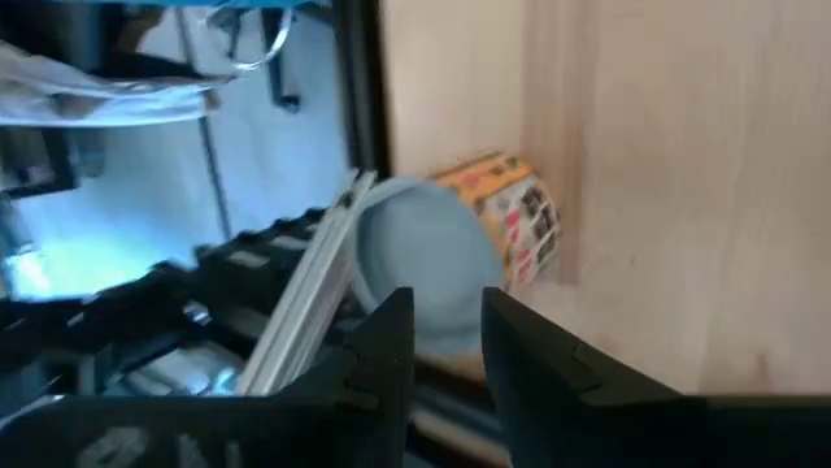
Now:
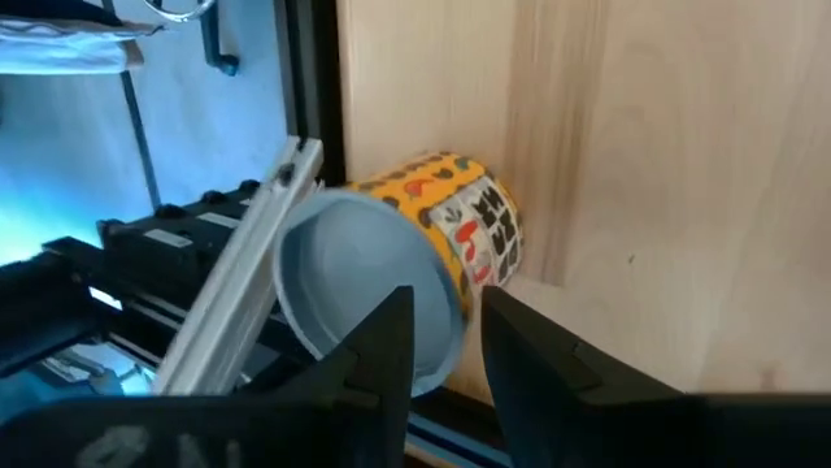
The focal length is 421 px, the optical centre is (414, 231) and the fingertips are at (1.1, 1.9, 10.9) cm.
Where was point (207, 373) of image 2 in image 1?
[280, 374]
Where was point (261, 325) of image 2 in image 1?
[326, 328]
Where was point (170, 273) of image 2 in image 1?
[251, 289]
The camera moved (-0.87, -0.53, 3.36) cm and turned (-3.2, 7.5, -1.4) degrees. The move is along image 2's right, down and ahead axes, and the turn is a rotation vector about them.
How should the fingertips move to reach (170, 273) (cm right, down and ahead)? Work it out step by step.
Match in image 1: (251, 289)
Lens distortion: small
Without the rotation = (251, 289) rotated by (3.2, -7.5, 1.4) degrees = (184, 263)
Parallax in x = 184 − 170 = 14 px
Pixels from centre = 184 − 414 = -230 px
Depth = (focal length × move right − pixels from centre × move ahead) / parallax = (421 × (-0.87) − (-230) × 3.36) / 14 = (-366.27 − (-772.8)) / 14 = 406.53 / 14 = 29.0 cm
Right of the camera = (x − centre x) × depth / focal length = (170 − 414) × 29.0 / 421 = -16.8 cm
Down from the camera = (y − centre y) × depth / focal length = (273 − 231) × 29.0 / 421 = 2.9 cm
Offset = (right, down, depth) − fingertips = (-16.8, 2.9, 29.0) − (1.1, 1.9, 10.9) = (-17.9, 1.0, 18.1) cm
Would closing now pinch that exact spot? no
